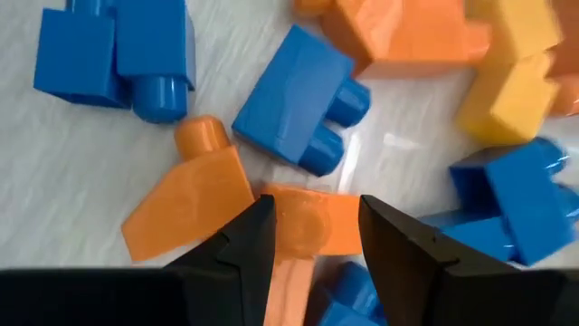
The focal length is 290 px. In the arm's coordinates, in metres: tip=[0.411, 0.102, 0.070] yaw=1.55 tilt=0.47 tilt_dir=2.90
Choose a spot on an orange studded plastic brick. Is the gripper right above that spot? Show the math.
Orange studded plastic brick: pixel (303, 222)
Going straight down, the gripper lands at: (308, 210)
Error right in the image ≈ -0.002 m
Error up in the image ≈ -0.005 m
Image right, in the arm's axes = (cos(yaw), sin(yaw)) = (cos(1.55), sin(1.55)) = (0.021, 1.000)
Image up, in the arm's axes = (-sin(yaw), cos(yaw)) = (-1.000, 0.021)
Move = error right * image right + error up * image up = -0.002 * (0.021, 1.000) + (-0.005) * (-1.000, 0.021) = (0.005, -0.002) m
Target = tip + move = (0.411, 0.102) + (0.005, -0.002) = (0.416, 0.100) m
Length of the move = sqrt(0.005^2 + (-0.002)^2) = 0.005 m
Lined up (within 0.02 m)? 0.005 < 0.02, so yes
